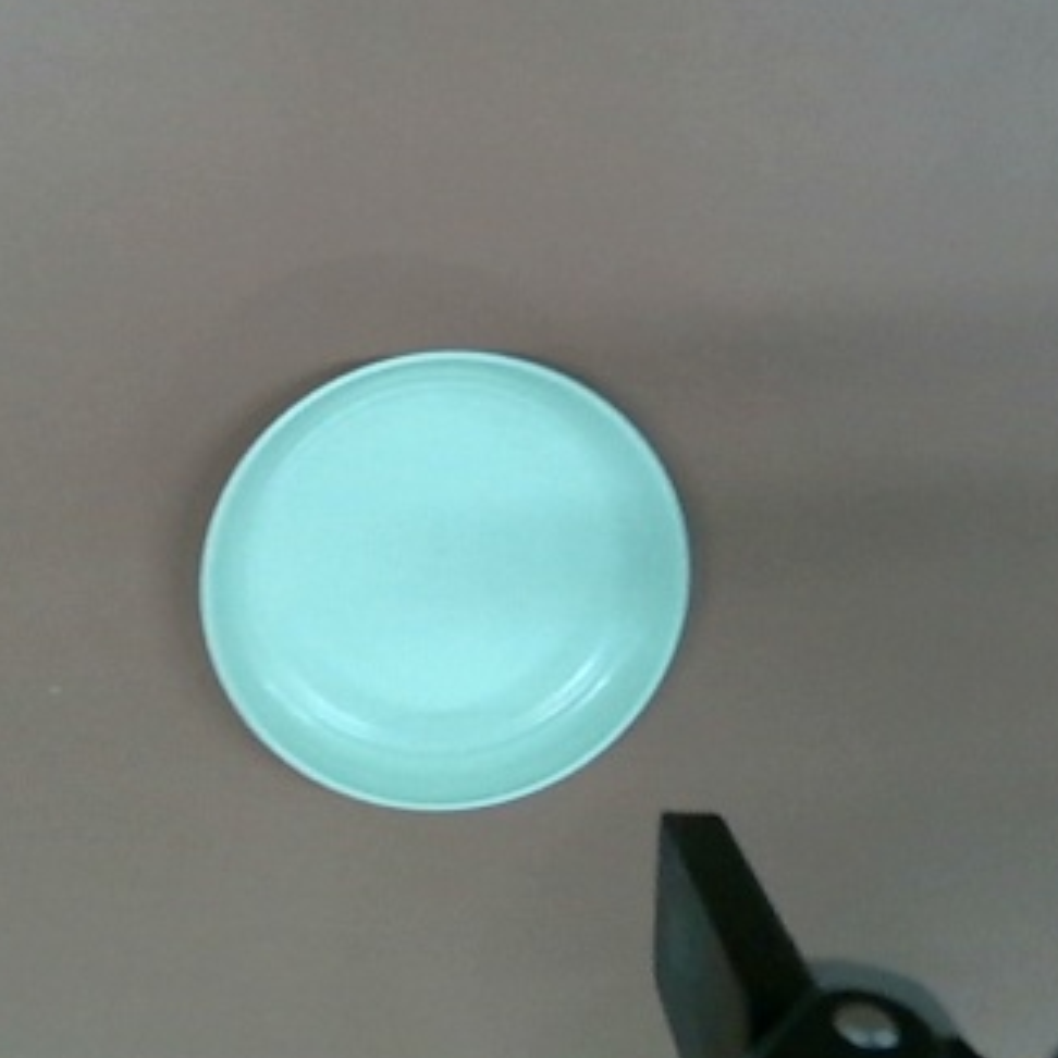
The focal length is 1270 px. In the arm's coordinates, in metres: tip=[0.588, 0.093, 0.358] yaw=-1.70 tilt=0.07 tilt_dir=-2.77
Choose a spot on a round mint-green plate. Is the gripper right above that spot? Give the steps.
Round mint-green plate: pixel (445, 556)
Where the gripper would land: (316, 370)
Offset right in the picture ≈ 0.052 m
Offset up in the picture ≈ -0.080 m
Picture right, in the arm's axes = (cos(yaw), sin(yaw)) = (cos(-1.70), sin(-1.70)) = (-0.129, -0.992)
Picture up, in the arm's axes = (-sin(yaw), cos(yaw)) = (0.992, -0.129)
Move = offset right × picture right + offset up × picture up = 0.052 × (-0.129, -0.992) + (-0.080) × (0.992, -0.129) = (-0.086, -0.041) m
Goal = tip + move = (0.588, 0.093) + (-0.086, -0.041) = (0.502, 0.052) m
Distance to move = √((-0.086)² + (-0.041)²) = 0.095 m
Lined up (within 0.02 m)? 0.095 ≥ 0.02, so no
